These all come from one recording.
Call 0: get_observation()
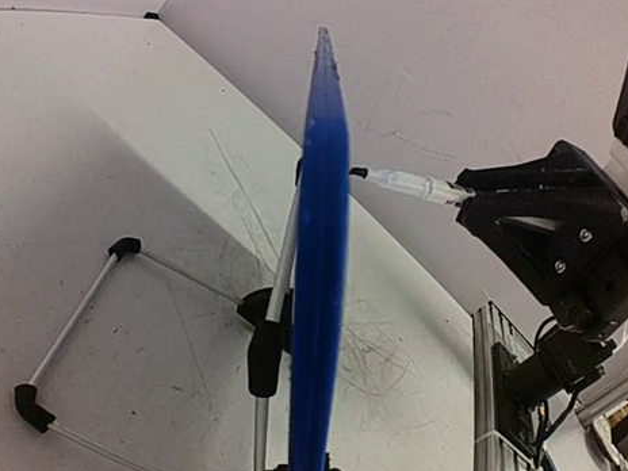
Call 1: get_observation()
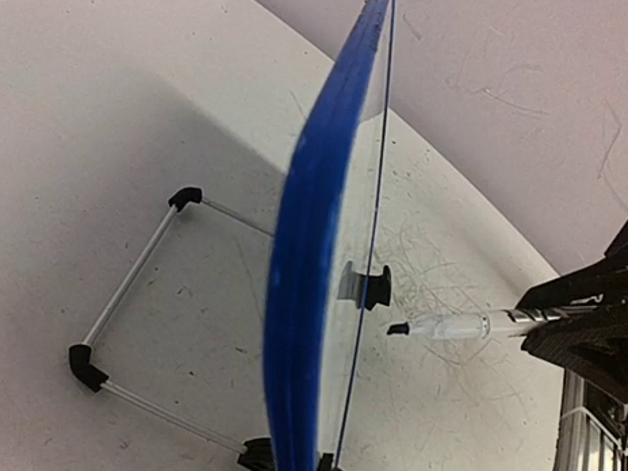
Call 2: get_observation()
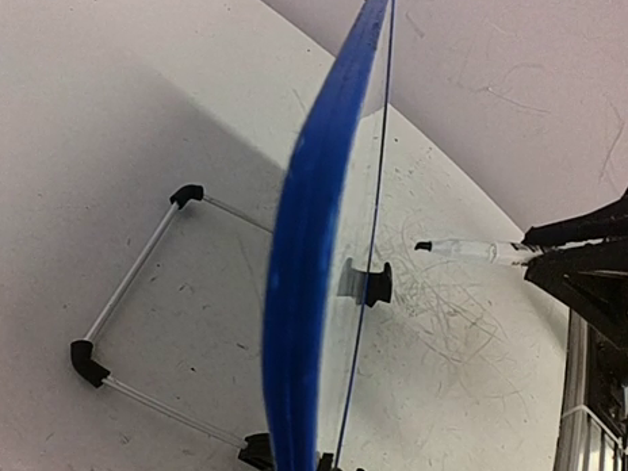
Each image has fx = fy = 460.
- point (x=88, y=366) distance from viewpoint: 0.205 meters
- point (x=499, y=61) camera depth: 0.584 meters
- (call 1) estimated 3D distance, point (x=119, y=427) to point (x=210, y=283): 0.112 meters
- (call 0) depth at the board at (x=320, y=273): 0.057 meters
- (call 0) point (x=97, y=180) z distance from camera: 0.338 meters
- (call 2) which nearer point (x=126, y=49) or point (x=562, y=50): point (x=126, y=49)
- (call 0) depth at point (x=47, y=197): 0.287 meters
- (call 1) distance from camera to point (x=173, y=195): 0.317 meters
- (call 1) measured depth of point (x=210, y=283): 0.285 meters
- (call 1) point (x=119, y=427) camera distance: 0.198 meters
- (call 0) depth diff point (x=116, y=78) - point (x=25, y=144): 0.161 meters
